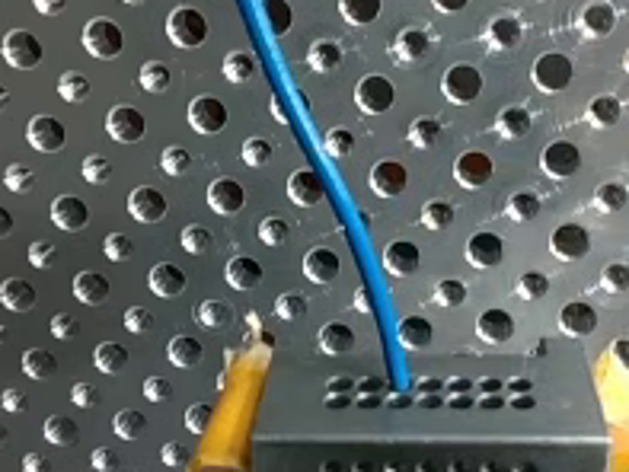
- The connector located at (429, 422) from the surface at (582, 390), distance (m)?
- 0.018m
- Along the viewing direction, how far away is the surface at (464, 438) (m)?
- 0.102m
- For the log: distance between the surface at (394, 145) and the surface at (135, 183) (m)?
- 0.064m
